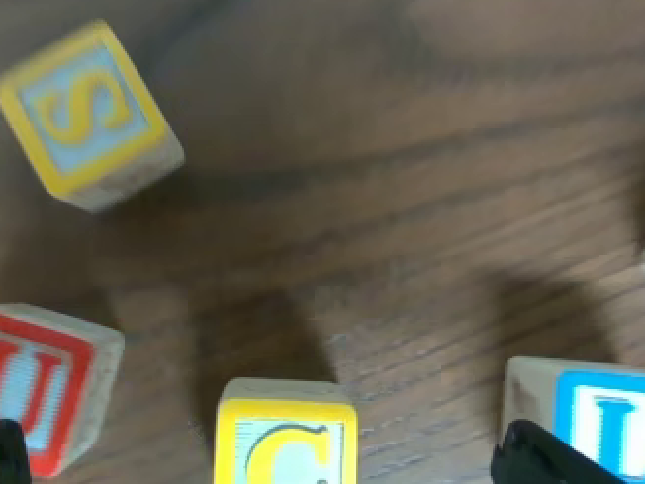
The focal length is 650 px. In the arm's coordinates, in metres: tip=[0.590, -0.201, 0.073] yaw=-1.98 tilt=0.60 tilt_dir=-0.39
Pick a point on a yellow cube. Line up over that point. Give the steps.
Yellow cube: at (283, 481)
Spot straight below the gripper: (251, 420)
Offset right in the image ≈ 0.006 m
Offset up in the image ≈ -0.012 m
Image right, in the arm's axes = (cos(yaw), sin(yaw)) = (cos(-1.98), sin(-1.98)) = (-0.398, -0.917)
Image up, in the arm's axes = (-sin(yaw), cos(yaw)) = (0.917, -0.398)
Move = offset right × image right + offset up × image up = 0.006 × (-0.398, -0.917) + (-0.012) × (0.917, -0.398) = (-0.013, -0.001) m
Goal = tip + move = (0.590, -0.201) + (-0.013, -0.001) = (0.577, -0.202) m
Distance to move = √((-0.013)² + (-0.001)²) = 0.013 m
Lined up to begin with (within 0.02 m)? 0.013 < 0.02, so yes
